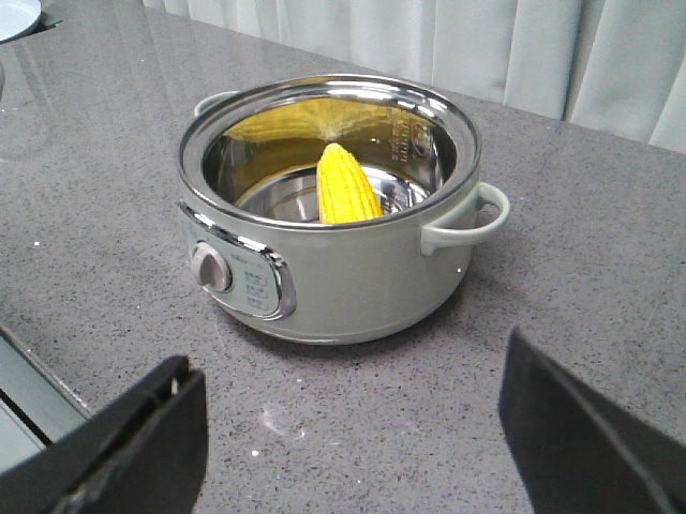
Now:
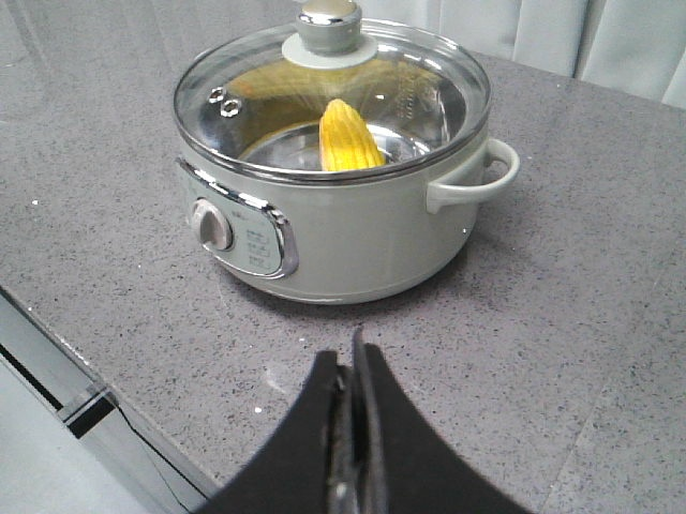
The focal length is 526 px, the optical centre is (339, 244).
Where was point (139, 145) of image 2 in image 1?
[141, 186]
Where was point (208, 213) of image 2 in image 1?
[208, 256]
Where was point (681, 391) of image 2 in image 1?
[676, 431]
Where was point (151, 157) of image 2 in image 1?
[152, 199]
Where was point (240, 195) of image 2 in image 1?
[239, 238]
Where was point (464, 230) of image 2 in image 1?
[459, 270]
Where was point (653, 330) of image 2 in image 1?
[646, 369]
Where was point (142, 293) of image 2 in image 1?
[140, 334]
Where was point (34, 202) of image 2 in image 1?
[36, 244]
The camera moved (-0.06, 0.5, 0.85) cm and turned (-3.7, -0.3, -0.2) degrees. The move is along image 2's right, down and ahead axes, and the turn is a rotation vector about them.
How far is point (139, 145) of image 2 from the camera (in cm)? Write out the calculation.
Same point in image 1: (141, 186)
Lens distortion: small
Without the rotation = (141, 186) rotated by (3.7, 0.3, 0.2) degrees = (143, 151)
Disparity in y = 151 - 145 = 6 px, too small to triangulate
Estimated depth ≈ 60.3 cm
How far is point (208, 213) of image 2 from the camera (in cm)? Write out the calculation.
Same point in image 1: (208, 256)
Lens distortion: small
Without the rotation = (208, 256) rotated by (3.7, 0.3, 0.2) degrees = (211, 222)
Disparity in y = 222 - 213 = 9 px, too small to triangulate
Estimated depth ≈ 36.0 cm
